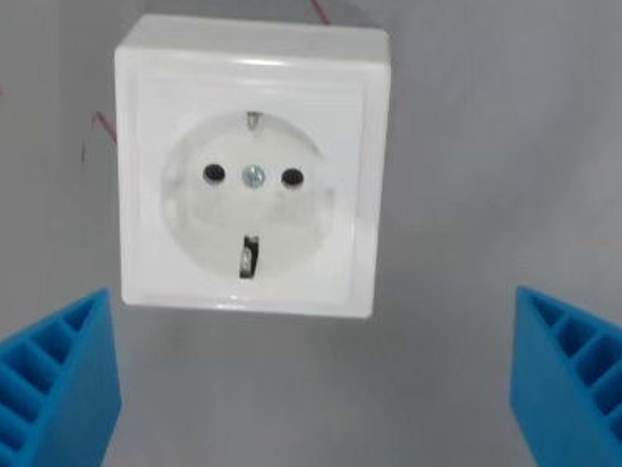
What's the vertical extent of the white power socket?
49 mm
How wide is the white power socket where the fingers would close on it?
60 mm
